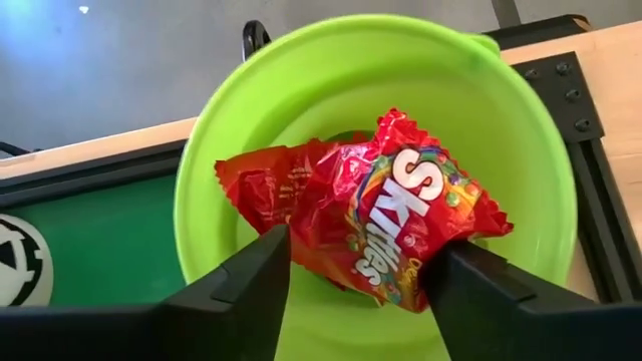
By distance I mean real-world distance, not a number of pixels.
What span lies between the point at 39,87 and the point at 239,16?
0.901 meters

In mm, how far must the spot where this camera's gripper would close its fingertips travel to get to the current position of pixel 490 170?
85

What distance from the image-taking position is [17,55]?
4.583 feet

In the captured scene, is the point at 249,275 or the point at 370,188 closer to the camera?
the point at 249,275

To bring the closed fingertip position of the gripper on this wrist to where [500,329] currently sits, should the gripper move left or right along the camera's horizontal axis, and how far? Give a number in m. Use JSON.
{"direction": "right", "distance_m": 0.023}

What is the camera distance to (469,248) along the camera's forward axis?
83mm

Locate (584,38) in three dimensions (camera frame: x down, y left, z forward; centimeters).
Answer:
(-10.6, -19.3, 24.1)

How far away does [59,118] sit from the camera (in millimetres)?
1314

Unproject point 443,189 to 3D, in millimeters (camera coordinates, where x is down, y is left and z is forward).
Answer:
(2, -31, 85)

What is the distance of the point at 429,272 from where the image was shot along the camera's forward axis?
0.092m

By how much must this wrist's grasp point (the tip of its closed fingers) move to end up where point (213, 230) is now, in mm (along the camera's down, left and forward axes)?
(4, 61, 36)

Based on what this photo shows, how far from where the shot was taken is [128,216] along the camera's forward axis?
255 mm

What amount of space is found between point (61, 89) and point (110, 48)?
26.6cm

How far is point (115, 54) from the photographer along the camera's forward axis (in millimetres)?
1331

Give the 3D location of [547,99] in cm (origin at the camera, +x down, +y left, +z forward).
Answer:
(-5.4, -14.8, 21.6)

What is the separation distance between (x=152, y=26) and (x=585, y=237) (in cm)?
157.8

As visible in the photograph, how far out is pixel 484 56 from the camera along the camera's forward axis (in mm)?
129

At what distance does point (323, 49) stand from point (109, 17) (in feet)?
5.434

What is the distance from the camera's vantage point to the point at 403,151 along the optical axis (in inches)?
3.53

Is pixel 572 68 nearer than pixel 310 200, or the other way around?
pixel 310 200

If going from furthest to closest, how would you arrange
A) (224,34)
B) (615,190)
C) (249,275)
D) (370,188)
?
(224,34) → (615,190) → (370,188) → (249,275)

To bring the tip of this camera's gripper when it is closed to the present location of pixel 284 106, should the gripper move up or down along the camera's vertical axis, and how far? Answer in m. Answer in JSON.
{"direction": "up", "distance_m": 0.054}

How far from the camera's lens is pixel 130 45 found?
4.359ft

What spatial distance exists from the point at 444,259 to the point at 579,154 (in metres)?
0.195

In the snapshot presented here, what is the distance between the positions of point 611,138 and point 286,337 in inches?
9.89

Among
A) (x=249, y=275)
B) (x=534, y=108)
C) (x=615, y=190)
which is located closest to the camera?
(x=249, y=275)

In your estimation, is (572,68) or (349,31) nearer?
(349,31)
